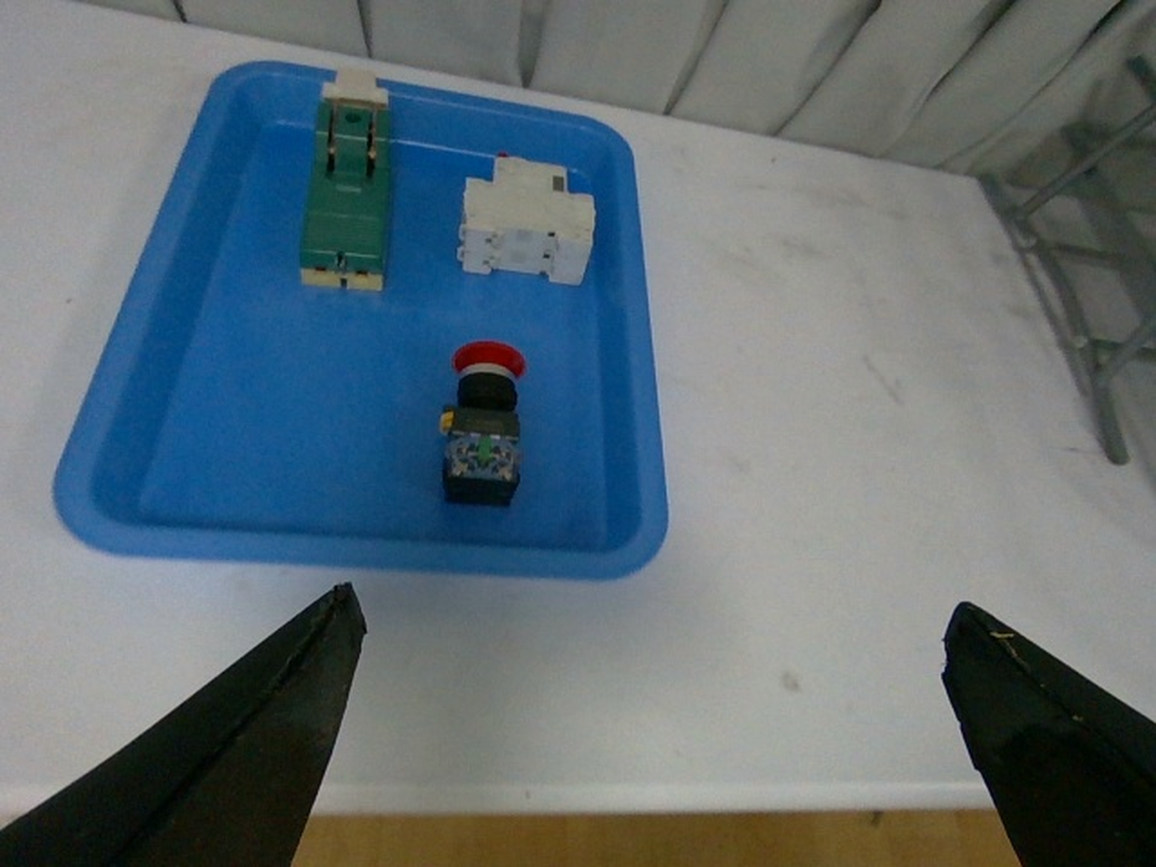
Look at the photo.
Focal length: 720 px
Tell me which of the green-and-cream switch block at pixel (347,190) and the button at pixel (484,425) sits nearer to the lens.

the button

How wide is the white terminal block at pixel (526,224), so I know how far to open the claw (cm)?

7.5 cm

Depth-wise, which is further back, the white terminal block at pixel (526,224) or the blue tray at pixel (219,436)?

the white terminal block

how far between the button at pixel (484,425) and the green-and-cream switch block at pixel (347,190)
(in cm)

16.6 cm

The green-and-cream switch block at pixel (347,190) — how wide is it in reality (cm)?

4.3 cm

